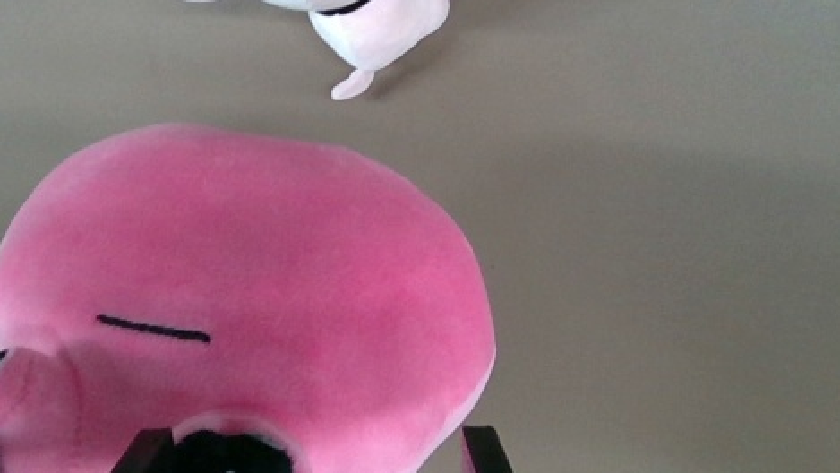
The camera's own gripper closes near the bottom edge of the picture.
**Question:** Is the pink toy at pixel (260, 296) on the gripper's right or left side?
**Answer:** left

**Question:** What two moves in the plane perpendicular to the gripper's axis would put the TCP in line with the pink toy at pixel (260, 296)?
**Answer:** left by 0.020 m and up by 0.024 m

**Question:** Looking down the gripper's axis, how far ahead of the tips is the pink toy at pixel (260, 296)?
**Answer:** 0.055 m

